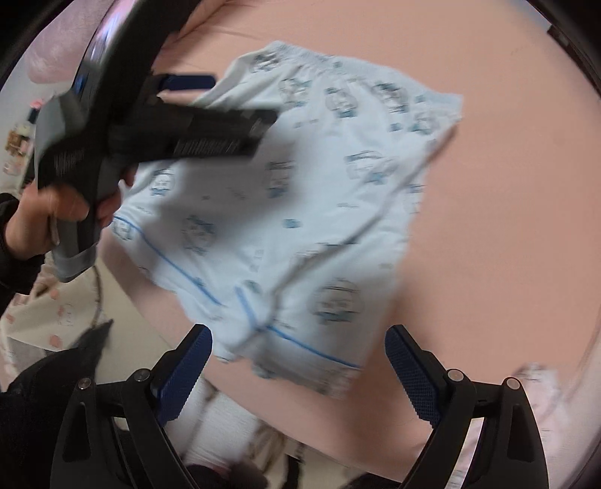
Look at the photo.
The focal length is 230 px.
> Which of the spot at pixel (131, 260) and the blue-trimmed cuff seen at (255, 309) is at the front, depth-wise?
The blue-trimmed cuff seen at (255, 309).
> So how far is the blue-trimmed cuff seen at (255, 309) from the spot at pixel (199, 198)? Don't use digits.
Thirteen centimetres.
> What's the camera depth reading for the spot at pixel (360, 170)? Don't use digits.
Twenty centimetres.
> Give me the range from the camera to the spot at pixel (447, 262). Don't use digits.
Twenty centimetres.
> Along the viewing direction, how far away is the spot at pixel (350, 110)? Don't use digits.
Twenty centimetres.
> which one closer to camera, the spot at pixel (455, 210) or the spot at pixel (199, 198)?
The spot at pixel (455, 210).
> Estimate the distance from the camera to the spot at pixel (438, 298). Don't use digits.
Twenty centimetres.
